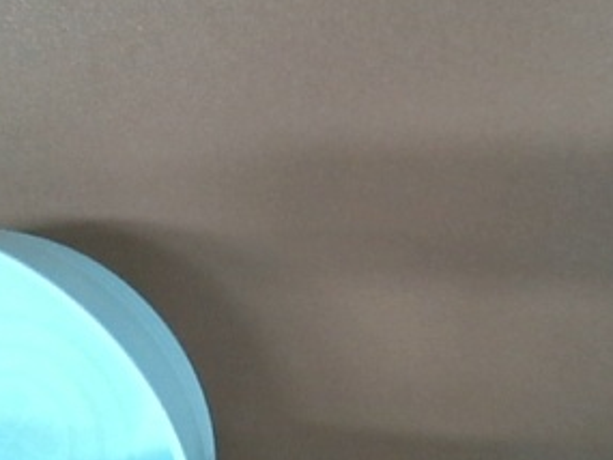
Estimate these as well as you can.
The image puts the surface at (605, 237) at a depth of 19.1 cm.
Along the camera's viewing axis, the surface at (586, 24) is 18.4 cm out.
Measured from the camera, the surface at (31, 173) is 19.1 cm away.
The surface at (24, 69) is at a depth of 18.7 cm.
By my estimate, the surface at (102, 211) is 19.2 cm from the camera.
